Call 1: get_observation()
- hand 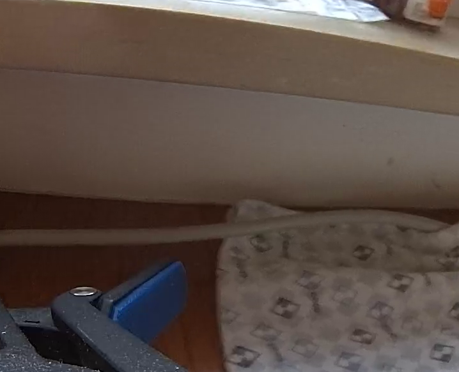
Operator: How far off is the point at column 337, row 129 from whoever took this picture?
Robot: 24.8 centimeters
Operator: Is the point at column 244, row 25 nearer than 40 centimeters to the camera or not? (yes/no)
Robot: yes
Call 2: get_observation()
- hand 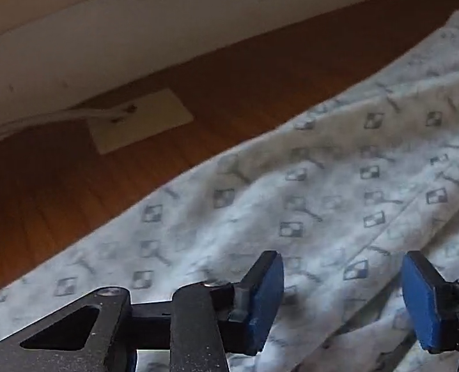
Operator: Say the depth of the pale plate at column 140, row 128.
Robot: 32.1 centimeters
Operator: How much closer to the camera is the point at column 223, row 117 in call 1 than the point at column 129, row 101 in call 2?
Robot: 12.0 centimeters
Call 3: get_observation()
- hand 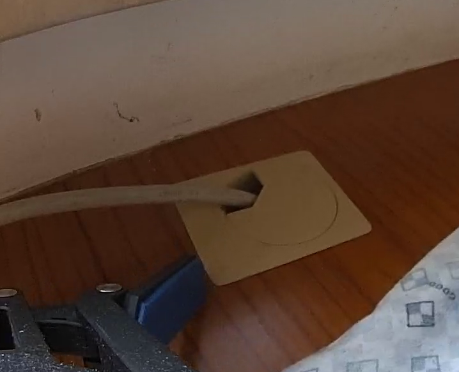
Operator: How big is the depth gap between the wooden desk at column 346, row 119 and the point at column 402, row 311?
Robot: 10.6 centimeters
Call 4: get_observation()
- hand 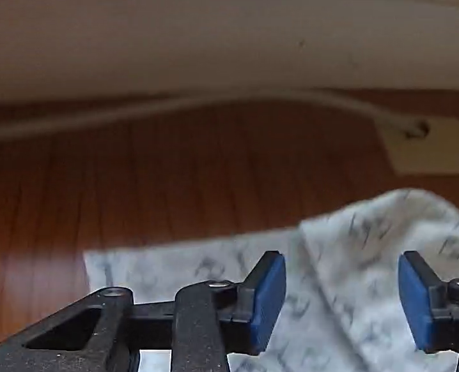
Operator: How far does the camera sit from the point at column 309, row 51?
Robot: 29.2 centimeters
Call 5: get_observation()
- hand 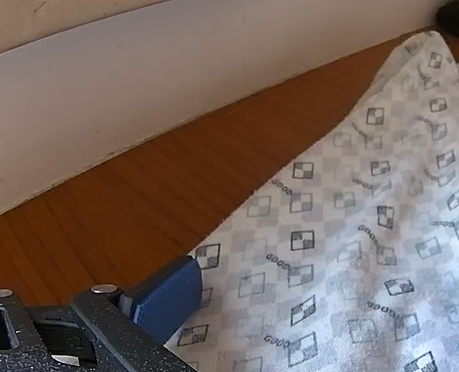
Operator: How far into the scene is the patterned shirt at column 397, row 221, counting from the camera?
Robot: 17.3 centimeters
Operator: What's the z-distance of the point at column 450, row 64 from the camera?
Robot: 24.5 centimeters
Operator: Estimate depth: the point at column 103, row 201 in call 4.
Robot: 23.0 centimeters
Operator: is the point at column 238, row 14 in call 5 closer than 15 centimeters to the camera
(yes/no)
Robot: no
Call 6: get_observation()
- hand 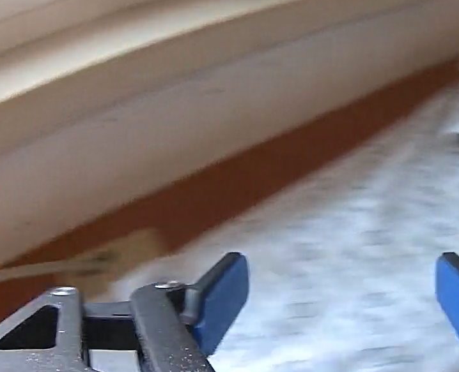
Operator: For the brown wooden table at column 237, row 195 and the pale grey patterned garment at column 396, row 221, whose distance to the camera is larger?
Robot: the brown wooden table
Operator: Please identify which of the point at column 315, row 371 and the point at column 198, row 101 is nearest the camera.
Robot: the point at column 315, row 371
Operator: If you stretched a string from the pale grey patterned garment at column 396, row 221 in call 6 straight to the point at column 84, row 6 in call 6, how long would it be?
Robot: 28.6 centimeters
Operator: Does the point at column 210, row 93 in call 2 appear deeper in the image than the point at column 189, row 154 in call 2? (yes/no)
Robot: yes
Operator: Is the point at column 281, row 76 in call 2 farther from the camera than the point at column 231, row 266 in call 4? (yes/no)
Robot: yes
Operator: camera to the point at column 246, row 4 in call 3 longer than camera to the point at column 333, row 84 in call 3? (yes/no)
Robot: no
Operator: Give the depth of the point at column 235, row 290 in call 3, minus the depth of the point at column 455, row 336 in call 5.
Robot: 4.0 centimeters
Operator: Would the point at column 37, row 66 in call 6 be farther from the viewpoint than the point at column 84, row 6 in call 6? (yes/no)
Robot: no
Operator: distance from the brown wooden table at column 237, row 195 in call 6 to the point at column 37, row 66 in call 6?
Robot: 15.6 centimeters
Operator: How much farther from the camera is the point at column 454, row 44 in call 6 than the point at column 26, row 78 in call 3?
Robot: 28.1 centimeters
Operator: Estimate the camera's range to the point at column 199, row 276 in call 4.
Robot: 18.7 centimeters
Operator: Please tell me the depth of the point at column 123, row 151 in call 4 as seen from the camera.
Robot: 25.4 centimeters
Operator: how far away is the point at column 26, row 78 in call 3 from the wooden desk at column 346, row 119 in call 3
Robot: 15.9 centimeters
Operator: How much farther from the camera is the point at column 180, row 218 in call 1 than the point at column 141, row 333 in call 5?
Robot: 15.9 centimeters
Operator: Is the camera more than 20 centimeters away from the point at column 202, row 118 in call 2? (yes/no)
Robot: yes
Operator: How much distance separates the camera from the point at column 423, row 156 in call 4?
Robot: 27.3 centimeters
